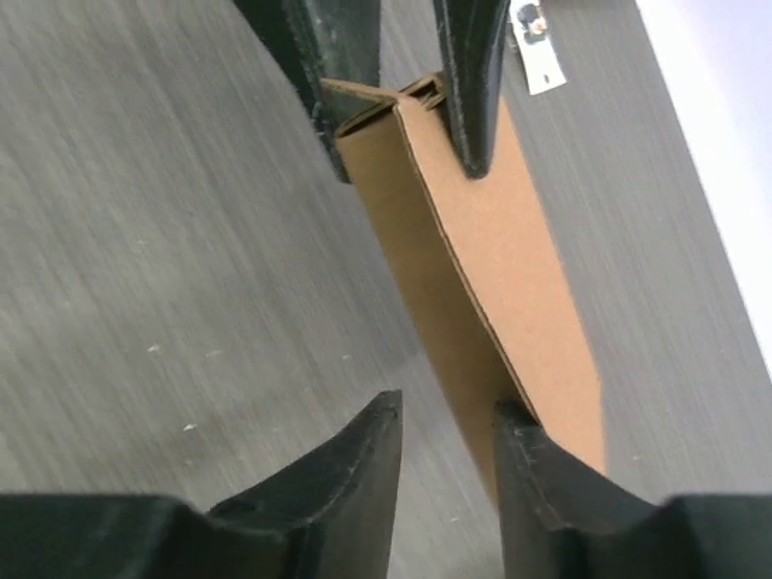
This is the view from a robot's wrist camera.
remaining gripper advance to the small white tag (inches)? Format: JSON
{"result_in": 12.9}
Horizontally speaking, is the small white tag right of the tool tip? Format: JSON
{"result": true}
